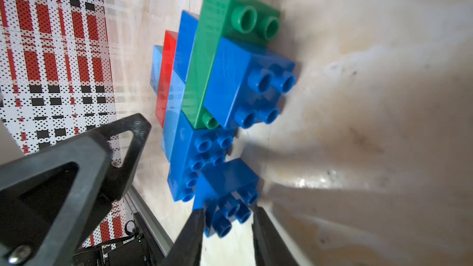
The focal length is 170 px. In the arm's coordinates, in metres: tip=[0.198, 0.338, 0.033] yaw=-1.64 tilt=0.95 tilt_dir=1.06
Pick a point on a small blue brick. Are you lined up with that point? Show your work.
Small blue brick: at (225, 182)
Where the gripper would land, going straight down: (226, 222)
Gap right in the image ≈ -0.003 m
Gap up in the image ≈ 0.019 m
Image right, in the arm's axes = (cos(yaw), sin(yaw)) = (cos(-1.64), sin(-1.64)) = (-0.069, -0.998)
Image up, in the arm's axes = (-sin(yaw), cos(yaw)) = (0.998, -0.069)
Move = gap right × image right + gap up × image up = -0.003 × (-0.069, -0.998) + 0.019 × (0.998, -0.069) = (0.019, 0.002) m
Goal = tip + move = (0.198, 0.338) + (0.019, 0.002) = (0.217, 0.340) m
Length of the move = √(0.019² + 0.002²) = 0.019 m
Lined up (within 0.02 m)? 0.019 < 0.02, so yes
